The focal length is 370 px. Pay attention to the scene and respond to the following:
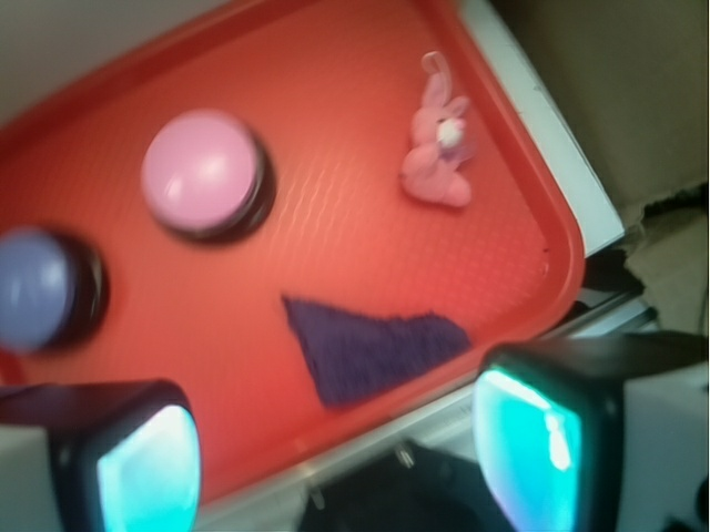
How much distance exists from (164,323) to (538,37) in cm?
35.3

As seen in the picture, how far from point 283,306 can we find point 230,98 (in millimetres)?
159

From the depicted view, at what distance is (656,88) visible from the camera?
0.681ft

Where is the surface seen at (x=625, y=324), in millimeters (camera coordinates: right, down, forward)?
(204, 38, 245)

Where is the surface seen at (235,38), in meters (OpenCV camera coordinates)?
(-0.078, -0.179, 0.271)

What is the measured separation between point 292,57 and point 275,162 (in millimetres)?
85

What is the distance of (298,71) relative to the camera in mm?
270

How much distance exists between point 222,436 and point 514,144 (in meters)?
0.287

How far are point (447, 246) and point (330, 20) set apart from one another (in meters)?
0.197

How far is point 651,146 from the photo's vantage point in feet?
0.742

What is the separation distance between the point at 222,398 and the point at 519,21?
1.190 feet

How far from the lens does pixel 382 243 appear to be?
0.844ft

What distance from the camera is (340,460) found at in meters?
0.239

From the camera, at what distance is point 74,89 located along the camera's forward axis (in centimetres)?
26.1

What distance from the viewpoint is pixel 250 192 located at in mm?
231

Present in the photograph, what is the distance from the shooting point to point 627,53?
21.5cm

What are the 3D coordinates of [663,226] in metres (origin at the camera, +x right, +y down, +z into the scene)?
(0.243, -0.033, 0.251)

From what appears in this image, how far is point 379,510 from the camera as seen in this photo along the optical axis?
0.706 ft

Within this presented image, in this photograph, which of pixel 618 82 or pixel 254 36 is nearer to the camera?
pixel 618 82
